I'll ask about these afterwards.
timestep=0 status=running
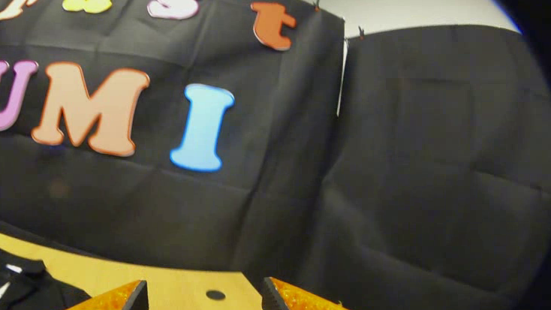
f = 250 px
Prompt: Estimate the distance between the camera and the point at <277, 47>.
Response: roughly 91.3cm

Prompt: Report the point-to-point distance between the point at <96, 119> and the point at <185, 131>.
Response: roughly 29.7cm

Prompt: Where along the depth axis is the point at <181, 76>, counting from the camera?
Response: roughly 74.8cm

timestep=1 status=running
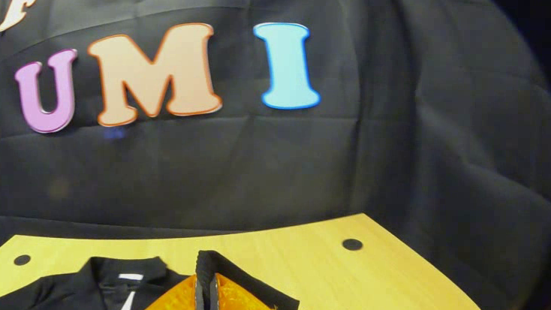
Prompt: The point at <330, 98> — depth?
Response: roughly 73.2cm

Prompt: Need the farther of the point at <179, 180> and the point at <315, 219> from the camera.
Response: the point at <315, 219>

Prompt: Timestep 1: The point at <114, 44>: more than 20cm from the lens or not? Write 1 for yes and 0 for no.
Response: 1

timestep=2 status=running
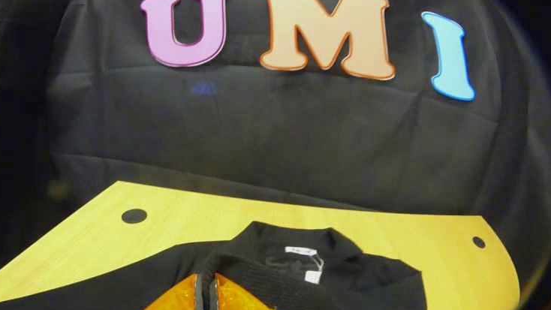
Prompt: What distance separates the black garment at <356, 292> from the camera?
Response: roughly 29.8cm

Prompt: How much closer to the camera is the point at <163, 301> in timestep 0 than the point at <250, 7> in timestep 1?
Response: 21.0cm

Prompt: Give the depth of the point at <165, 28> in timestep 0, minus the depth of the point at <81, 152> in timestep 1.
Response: 14.0cm

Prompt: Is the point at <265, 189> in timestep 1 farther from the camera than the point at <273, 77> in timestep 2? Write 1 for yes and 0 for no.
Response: 1

